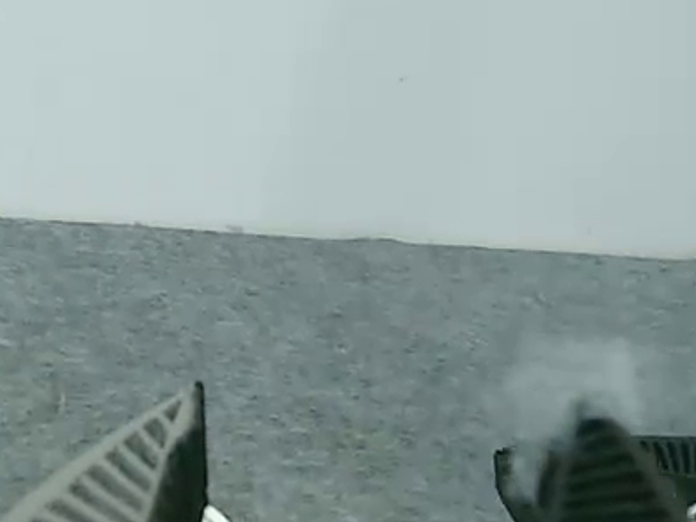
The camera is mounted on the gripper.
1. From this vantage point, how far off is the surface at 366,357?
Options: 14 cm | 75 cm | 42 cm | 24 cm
42 cm
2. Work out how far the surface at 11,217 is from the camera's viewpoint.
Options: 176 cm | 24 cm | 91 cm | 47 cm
47 cm
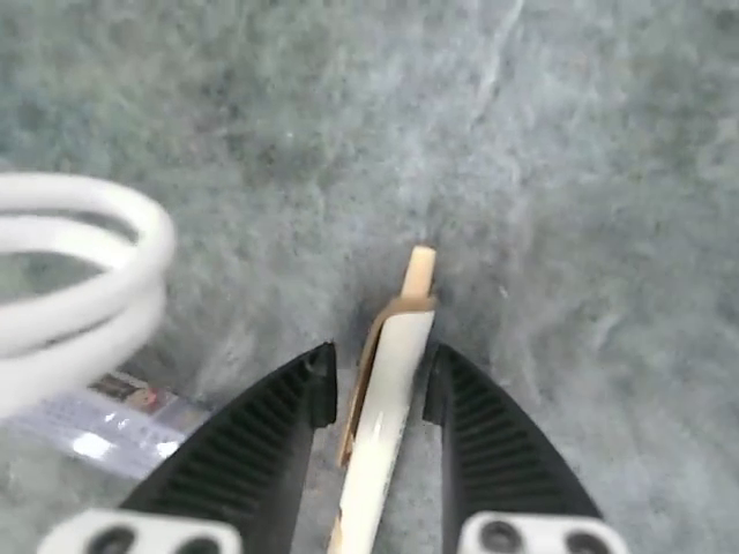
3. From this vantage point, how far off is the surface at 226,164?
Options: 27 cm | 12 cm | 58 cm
12 cm
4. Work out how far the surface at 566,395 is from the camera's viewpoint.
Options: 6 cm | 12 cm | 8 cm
12 cm
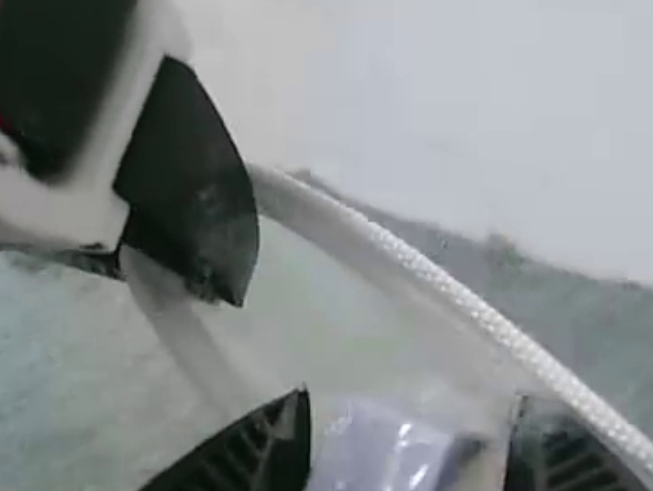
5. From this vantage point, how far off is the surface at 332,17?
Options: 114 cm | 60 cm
60 cm
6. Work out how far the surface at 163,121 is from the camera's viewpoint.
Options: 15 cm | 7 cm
15 cm
